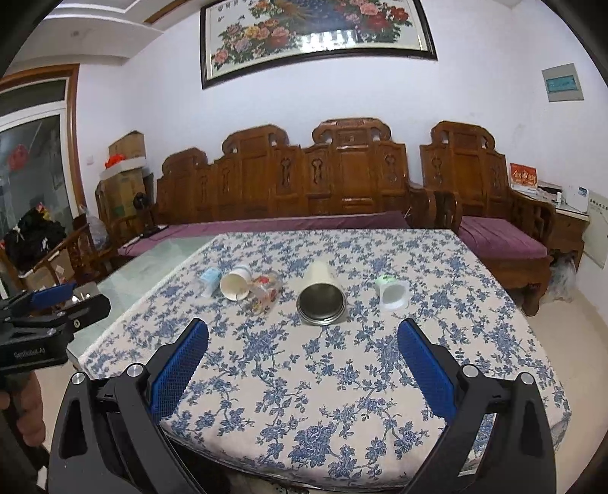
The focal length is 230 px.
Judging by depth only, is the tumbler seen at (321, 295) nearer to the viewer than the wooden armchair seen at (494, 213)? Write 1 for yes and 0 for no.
1

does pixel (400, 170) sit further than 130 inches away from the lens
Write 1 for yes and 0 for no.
0

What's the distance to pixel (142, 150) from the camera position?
176.0 centimetres, roughly.

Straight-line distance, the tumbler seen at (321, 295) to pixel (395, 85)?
I get 154.9 centimetres.

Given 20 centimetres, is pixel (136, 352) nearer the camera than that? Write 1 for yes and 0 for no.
0

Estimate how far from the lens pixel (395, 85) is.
Depth: 118.0 centimetres.

